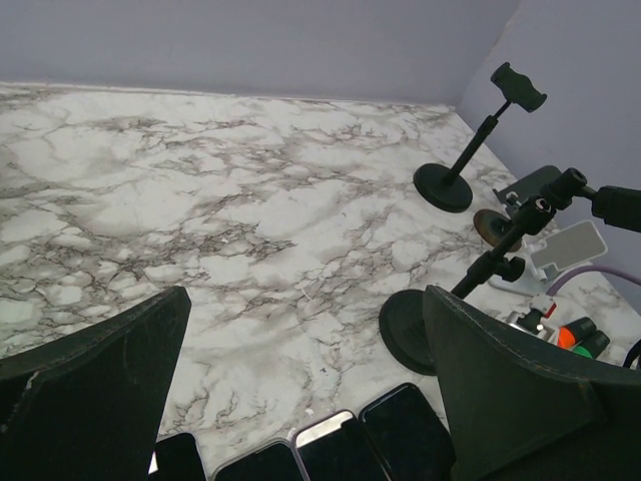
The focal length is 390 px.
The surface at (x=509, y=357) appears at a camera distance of 82 mm.
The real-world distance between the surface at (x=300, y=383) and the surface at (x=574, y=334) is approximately 417 mm.
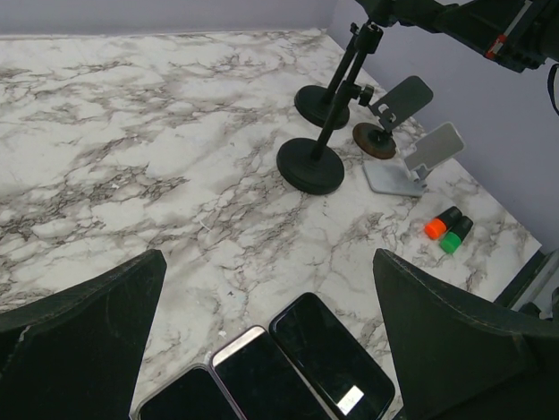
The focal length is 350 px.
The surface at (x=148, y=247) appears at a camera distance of 403 mm.
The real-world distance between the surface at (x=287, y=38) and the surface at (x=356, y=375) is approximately 723 mm.
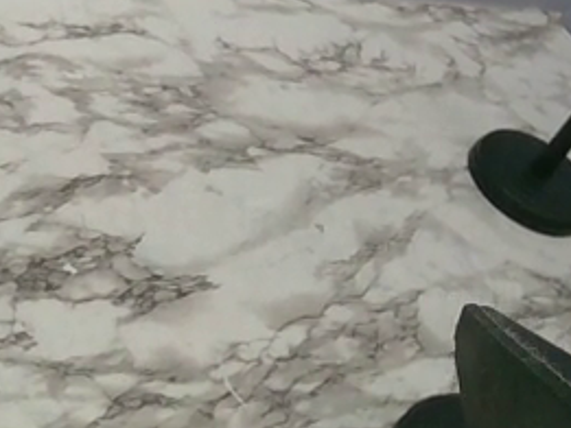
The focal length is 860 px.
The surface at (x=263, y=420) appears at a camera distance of 481 mm.
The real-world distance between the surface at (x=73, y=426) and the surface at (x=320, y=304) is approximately 187 mm.
